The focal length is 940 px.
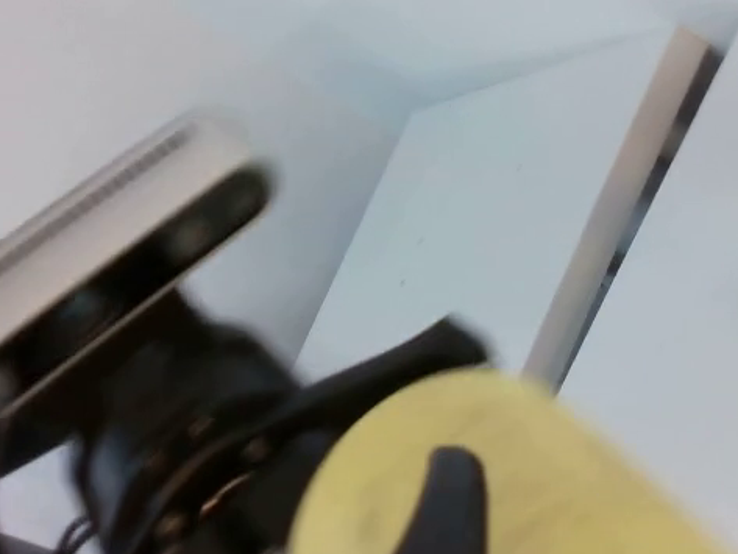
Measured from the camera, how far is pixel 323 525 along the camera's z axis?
0.554ft

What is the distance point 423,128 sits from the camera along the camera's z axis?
121.0cm

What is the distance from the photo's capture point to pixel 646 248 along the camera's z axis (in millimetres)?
649

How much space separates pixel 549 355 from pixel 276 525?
0.55m

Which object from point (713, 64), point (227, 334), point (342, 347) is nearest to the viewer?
point (227, 334)

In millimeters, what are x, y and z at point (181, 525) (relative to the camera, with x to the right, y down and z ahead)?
(-42, 56, 219)

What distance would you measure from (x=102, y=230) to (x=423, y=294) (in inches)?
29.96

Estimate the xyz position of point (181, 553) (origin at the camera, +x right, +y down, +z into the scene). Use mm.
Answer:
(-42, 61, 214)

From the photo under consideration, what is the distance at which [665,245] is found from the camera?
24.85 inches

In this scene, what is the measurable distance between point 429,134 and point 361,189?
181mm

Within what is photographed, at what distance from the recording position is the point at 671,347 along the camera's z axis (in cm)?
58.0

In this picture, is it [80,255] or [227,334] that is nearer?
[80,255]

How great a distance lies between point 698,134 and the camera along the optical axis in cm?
65.6

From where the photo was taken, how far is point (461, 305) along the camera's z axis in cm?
87.8

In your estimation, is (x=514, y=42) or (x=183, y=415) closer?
(x=183, y=415)

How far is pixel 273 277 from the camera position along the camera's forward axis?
4.294ft

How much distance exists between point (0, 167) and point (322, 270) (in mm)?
431

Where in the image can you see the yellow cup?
[554, 509]
